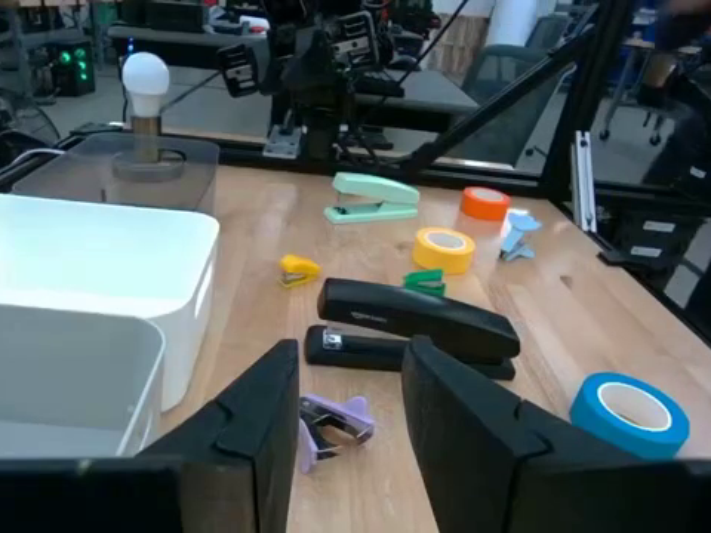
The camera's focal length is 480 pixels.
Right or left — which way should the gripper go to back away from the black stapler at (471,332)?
Left

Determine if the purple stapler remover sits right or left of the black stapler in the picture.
Left

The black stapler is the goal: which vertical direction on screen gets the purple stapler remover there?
Up

